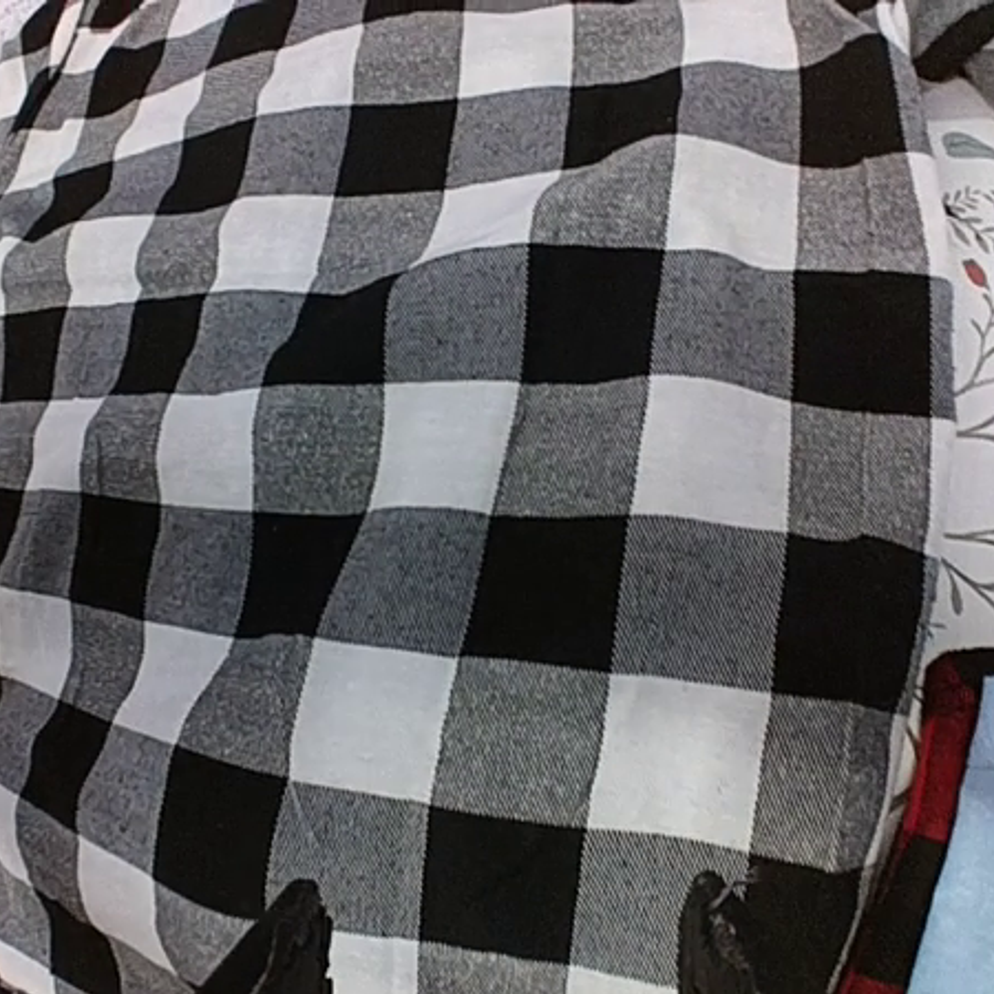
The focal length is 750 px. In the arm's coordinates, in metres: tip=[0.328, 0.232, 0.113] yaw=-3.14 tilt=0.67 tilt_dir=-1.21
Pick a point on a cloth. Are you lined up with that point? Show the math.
Cloth: pixel (540, 639)
Spot straight below the gripper: (593, 805)
Offset right in the image ≈ -0.012 m
Offset up in the image ≈ 0.040 m
Image right, in the arm's axes = (cos(yaw), sin(yaw)) = (cos(-3.14), sin(-3.14)) = (-1.000, -0.002)
Image up, in the arm's axes = (-sin(yaw), cos(yaw)) = (0.002, -1.000)
Move = offset right × image right + offset up × image up = -0.012 × (-1.000, -0.002) + 0.040 × (0.002, -1.000) = (0.012, -0.040) m
New position = tip + move = (0.328, 0.232) + (0.012, -0.040) = (0.340, 0.192) m
Length of the move = √(0.012² + (-0.040)²) = 0.042 m
Lined up (within 0.02 m)? 0.042 ≥ 0.02, so no
